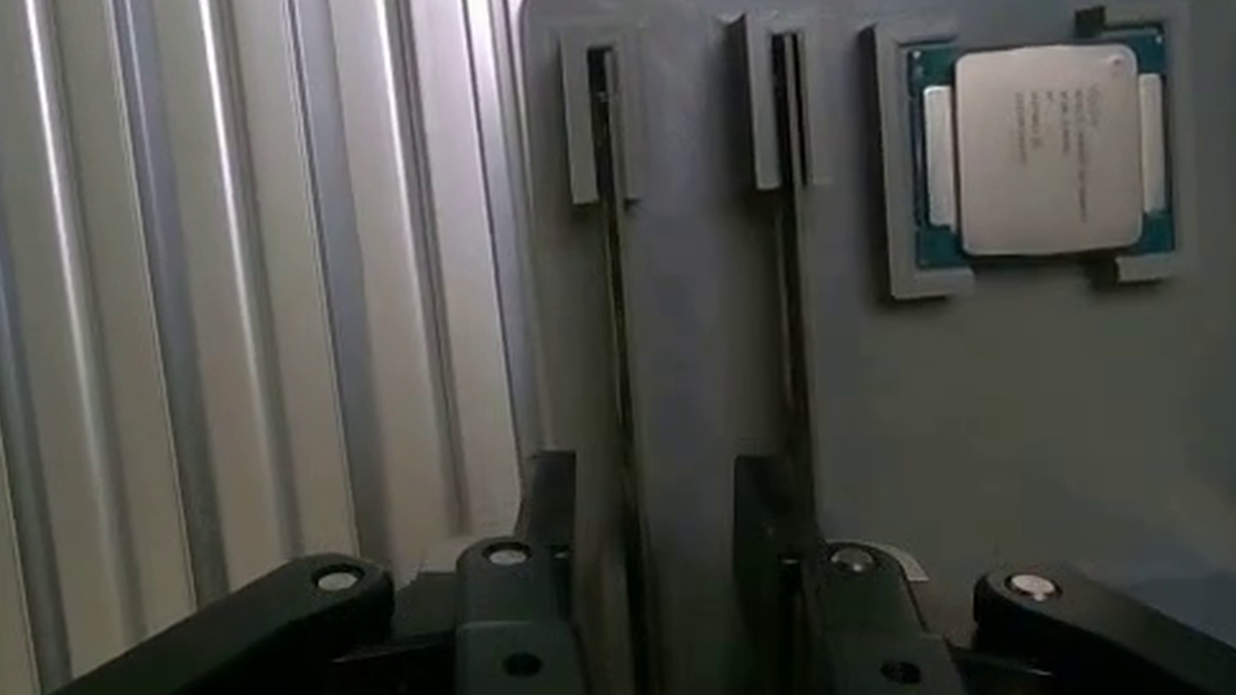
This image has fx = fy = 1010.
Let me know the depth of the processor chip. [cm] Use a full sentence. From where the picture was taken, the processor chip is about 20.3 cm away.
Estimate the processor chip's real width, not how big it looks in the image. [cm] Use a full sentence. The processor chip is roughly 3.8 cm across.
